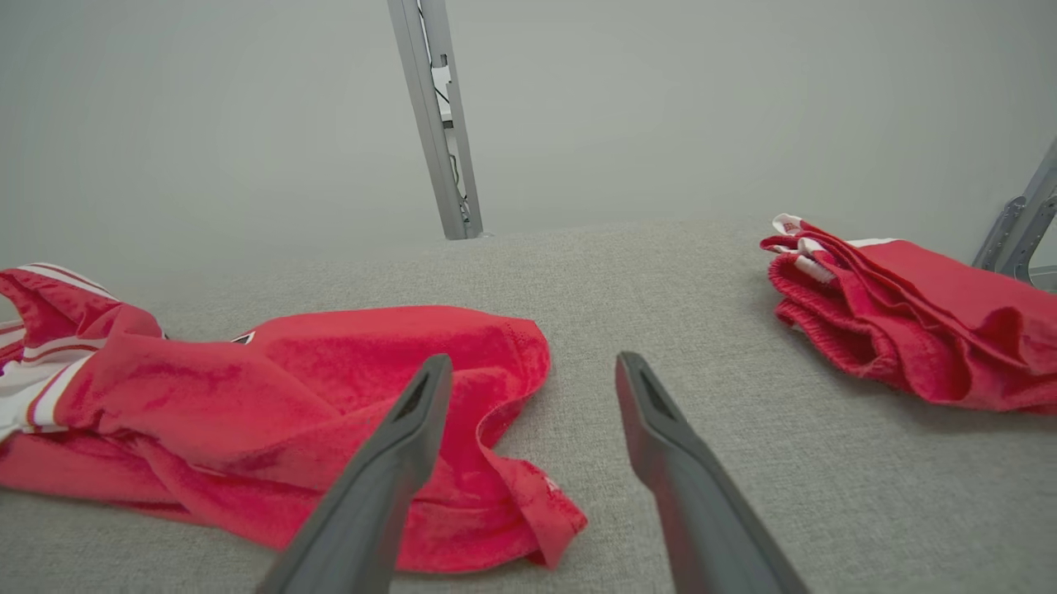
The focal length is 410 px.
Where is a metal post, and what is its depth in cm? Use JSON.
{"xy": [438, 123], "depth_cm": 60.3}
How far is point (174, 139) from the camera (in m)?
0.59
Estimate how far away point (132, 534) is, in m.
0.17
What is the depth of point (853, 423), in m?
0.18
